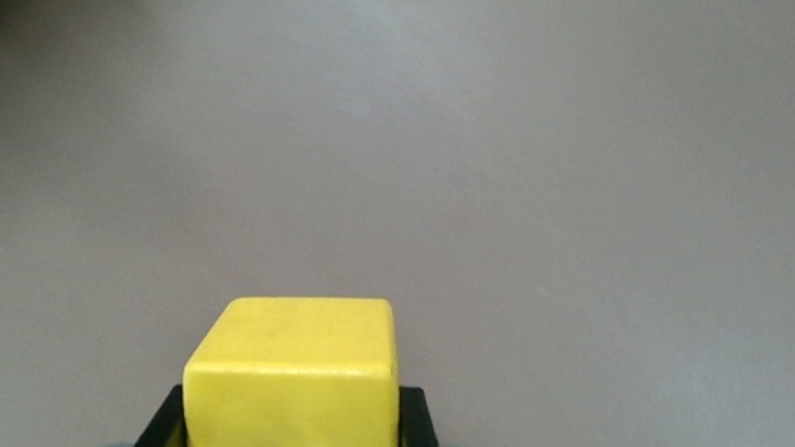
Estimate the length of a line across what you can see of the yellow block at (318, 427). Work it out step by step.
True span ≈ 4.8 cm
Edge pixels: (188, 436), (397, 422)
Apparent span = √((397 − 188)² + (436 − 422)²) = 209 px
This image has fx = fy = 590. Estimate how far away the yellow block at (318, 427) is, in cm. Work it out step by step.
Distance from the camera = focal length × true span ÷ apparent span = 590 × 4.8 ÷ 209 = 13.6 cm
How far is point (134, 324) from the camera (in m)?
0.354
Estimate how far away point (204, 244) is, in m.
0.351
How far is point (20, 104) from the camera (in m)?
0.356
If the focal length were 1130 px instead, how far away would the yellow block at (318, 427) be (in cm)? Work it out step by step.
Distance from the camera = focal length × true span ÷ apparent span = 1130 × 4.8 ÷ 209 = 26.0 cm
